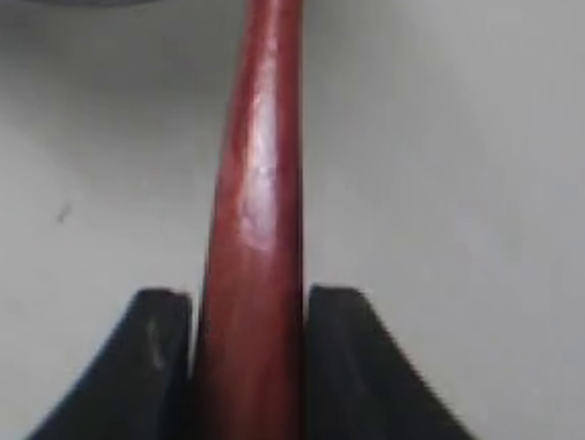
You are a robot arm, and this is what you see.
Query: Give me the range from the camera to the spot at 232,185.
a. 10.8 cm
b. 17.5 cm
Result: a.
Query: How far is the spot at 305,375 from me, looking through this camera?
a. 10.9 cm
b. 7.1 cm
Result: a.
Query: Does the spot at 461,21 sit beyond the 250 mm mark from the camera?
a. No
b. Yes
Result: b.
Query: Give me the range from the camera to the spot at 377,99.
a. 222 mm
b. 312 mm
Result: b.
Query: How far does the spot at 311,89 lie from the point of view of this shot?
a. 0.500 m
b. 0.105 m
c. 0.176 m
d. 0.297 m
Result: d.
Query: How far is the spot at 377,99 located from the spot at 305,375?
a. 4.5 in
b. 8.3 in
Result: b.
